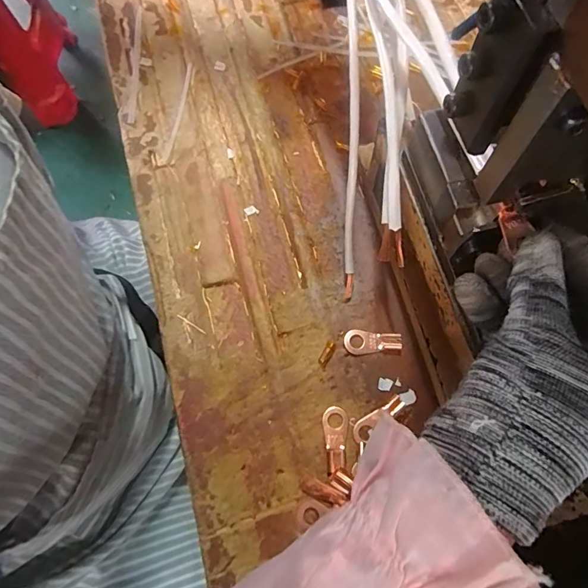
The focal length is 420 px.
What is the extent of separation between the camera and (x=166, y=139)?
0.374 metres

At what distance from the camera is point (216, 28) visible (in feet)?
1.366

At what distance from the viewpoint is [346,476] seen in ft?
0.885

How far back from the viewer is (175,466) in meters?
0.443

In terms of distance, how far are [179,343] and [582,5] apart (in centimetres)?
28.5

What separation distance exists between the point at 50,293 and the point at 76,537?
0.833 feet

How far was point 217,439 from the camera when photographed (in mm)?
292

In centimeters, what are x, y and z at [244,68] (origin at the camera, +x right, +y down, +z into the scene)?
(-4.6, -21.5, 40.1)

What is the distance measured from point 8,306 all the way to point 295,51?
336mm

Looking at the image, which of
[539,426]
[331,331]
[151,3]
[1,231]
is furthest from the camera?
[151,3]

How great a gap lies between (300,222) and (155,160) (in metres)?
0.134

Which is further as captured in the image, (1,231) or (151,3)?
(151,3)

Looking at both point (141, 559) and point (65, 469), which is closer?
point (65, 469)

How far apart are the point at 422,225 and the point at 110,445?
11.57 inches

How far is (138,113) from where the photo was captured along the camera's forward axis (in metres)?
0.381

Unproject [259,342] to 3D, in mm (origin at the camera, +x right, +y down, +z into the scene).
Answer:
(-23, 35, 314)

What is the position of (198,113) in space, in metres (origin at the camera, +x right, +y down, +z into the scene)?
(-0.083, -0.162, 0.383)

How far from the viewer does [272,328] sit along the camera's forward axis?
0.317 meters

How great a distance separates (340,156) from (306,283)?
0.399 feet

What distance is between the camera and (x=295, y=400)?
0.982 feet

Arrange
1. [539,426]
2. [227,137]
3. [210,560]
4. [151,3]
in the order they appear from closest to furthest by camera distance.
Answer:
[539,426], [210,560], [227,137], [151,3]

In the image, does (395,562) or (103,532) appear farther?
(103,532)

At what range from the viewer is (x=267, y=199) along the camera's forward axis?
353mm
